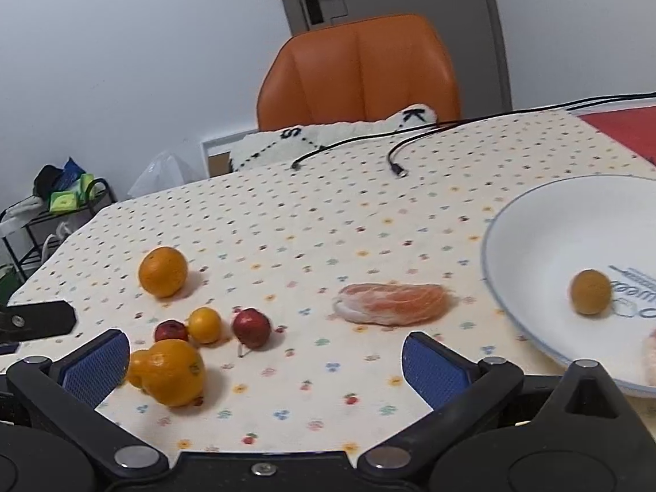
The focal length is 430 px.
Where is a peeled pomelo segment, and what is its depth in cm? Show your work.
Position in the image: (358, 303)
Endpoints: (391, 284), (391, 325)
Apparent size = 325 - 284 = 41 px
Physical size: about 2.5 cm
Depth = focal length * physical size / apparent size = 430 * 2.5 / 41 = 26.2 cm
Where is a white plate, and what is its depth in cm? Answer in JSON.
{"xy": [590, 213], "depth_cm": 24.5}
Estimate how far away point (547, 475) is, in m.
0.044
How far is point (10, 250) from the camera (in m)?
1.990
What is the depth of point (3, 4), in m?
1.605
